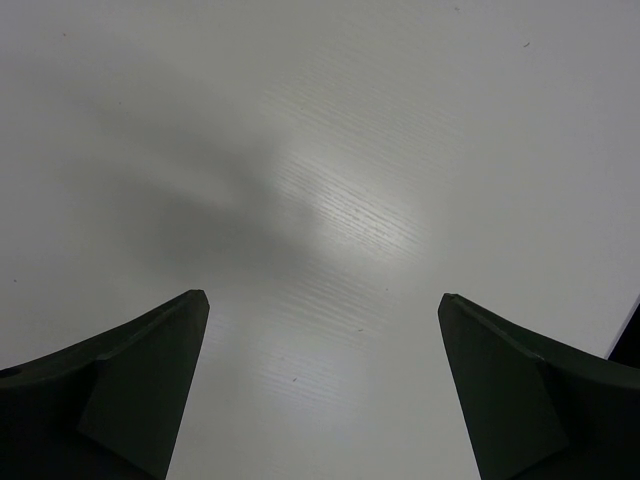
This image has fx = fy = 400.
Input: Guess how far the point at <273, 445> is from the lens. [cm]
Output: 33.0 centimeters
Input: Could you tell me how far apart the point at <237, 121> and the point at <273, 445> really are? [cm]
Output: 26.3 centimeters
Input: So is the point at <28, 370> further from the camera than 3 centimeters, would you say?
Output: yes
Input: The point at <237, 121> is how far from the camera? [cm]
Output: 27.9 centimeters
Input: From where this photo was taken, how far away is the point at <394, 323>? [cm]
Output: 32.8 centimeters
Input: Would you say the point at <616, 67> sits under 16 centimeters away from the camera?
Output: no
